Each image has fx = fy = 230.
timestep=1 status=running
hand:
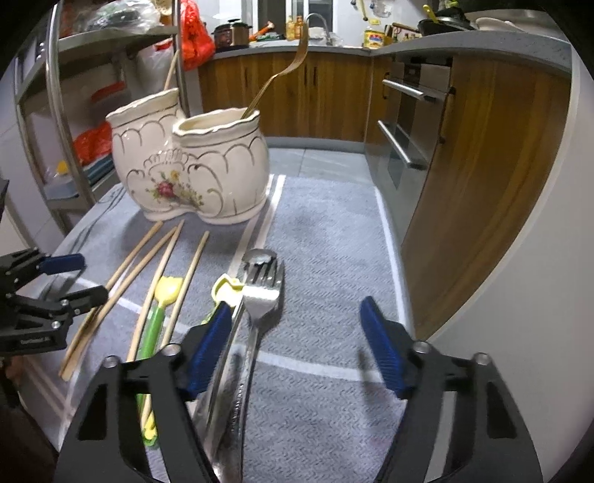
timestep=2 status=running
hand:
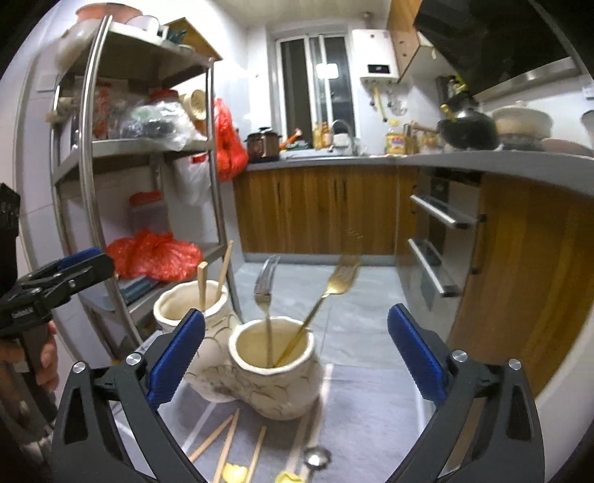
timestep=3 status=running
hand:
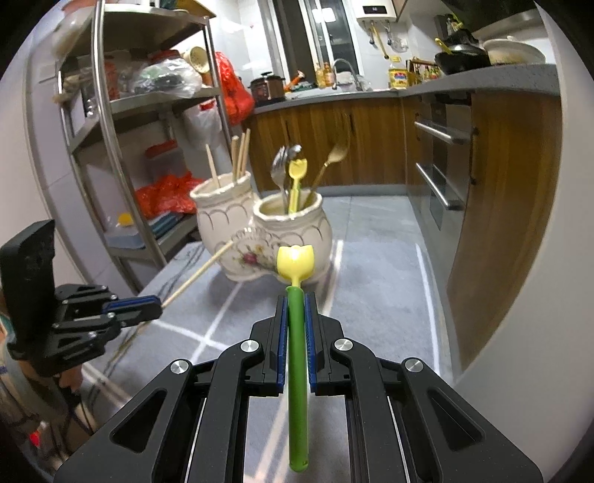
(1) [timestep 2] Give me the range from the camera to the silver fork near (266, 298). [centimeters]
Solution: approx. 22.7 centimetres
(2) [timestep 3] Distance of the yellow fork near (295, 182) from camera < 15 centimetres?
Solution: no
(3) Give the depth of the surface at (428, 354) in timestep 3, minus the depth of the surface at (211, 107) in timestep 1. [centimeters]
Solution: -122.0 centimetres
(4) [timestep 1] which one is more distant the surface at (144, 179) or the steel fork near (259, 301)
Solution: the surface at (144, 179)
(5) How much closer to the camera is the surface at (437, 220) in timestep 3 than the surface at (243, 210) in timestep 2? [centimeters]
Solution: 91.1 centimetres
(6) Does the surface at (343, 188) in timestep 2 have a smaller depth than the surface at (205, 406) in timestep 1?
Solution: no
